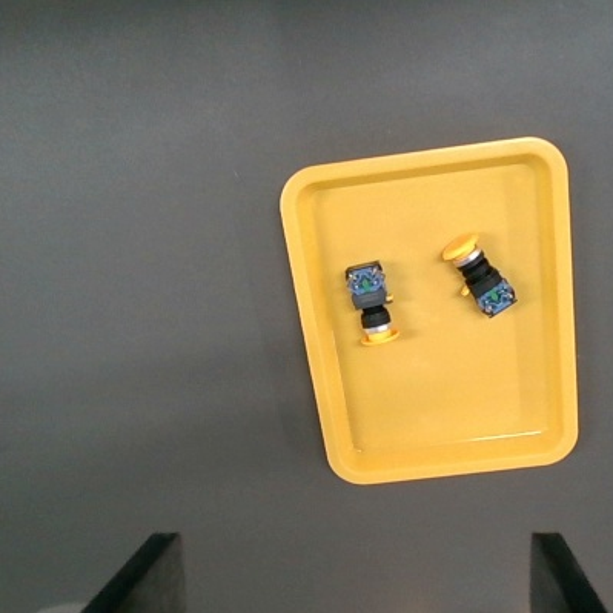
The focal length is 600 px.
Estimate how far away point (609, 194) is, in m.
0.567
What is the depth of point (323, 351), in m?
0.600
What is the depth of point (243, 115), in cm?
55.4
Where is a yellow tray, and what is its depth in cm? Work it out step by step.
Pixel: (470, 392)
Edge pixels: (419, 153), (461, 474)
Apparent span = √((461 - 419)² + (474 - 153)²) = 324 px
True span ≈ 33.3 cm
Depth = focal length · true span / apparent span = 600 · 33.3 / 324 = 61.7 cm
